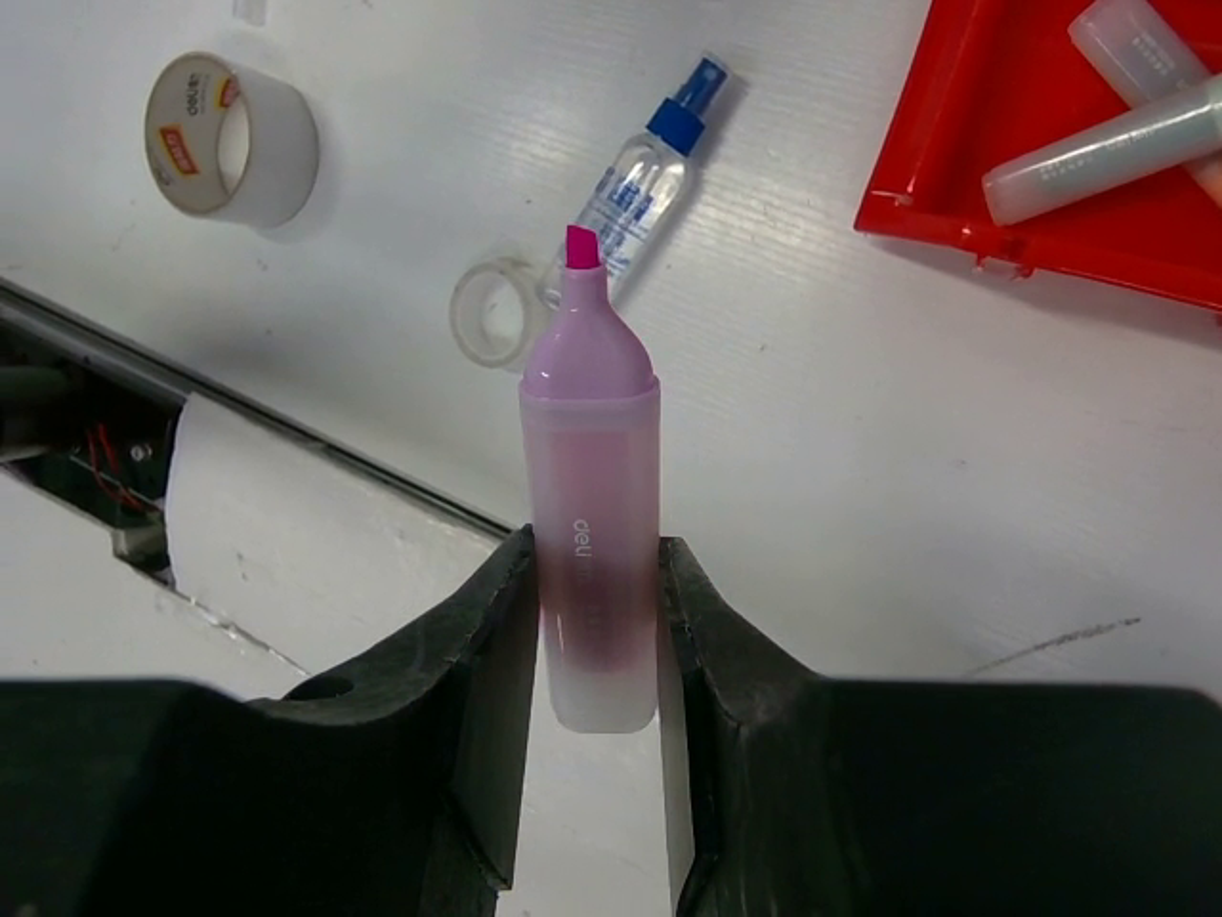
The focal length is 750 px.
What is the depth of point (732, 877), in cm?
6.0
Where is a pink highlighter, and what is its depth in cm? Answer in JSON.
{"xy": [592, 396], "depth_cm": 12.6}
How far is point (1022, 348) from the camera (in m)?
0.307
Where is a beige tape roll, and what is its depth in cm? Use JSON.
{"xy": [201, 90], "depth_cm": 42.3}
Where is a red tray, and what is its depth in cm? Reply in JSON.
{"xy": [999, 86], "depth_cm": 28.7}
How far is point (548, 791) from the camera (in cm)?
43.0
